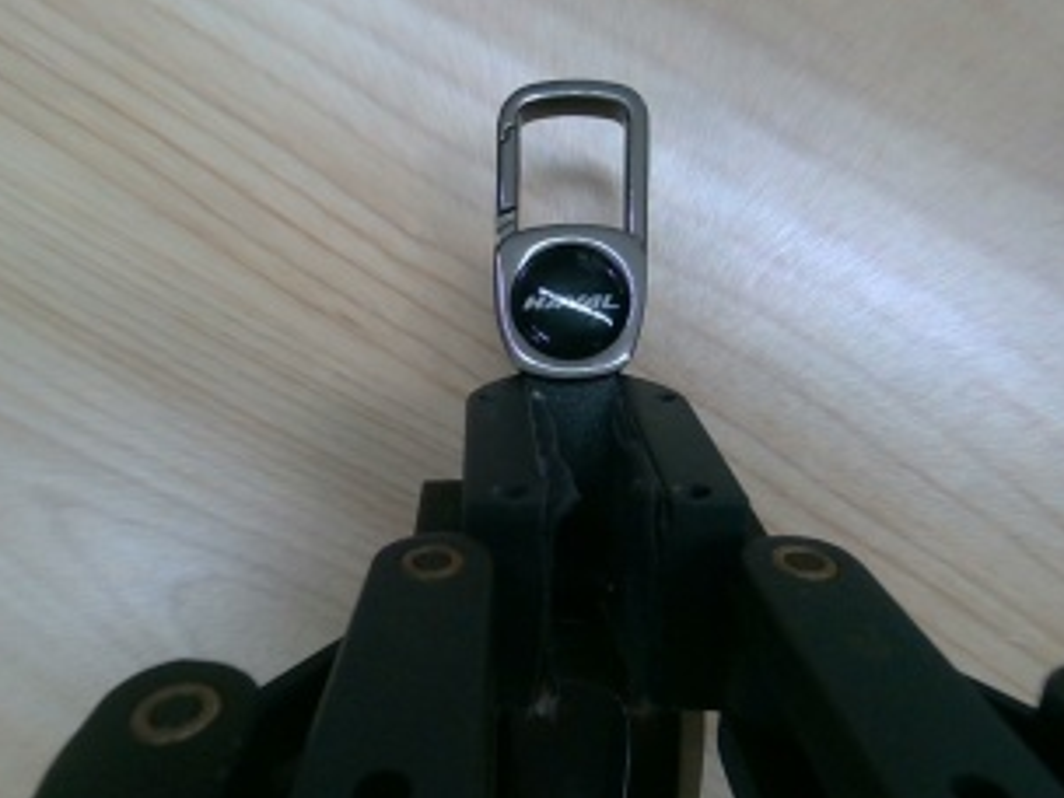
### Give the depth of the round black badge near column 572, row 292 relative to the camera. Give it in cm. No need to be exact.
I'd estimate 9 cm.

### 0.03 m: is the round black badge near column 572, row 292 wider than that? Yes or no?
No.

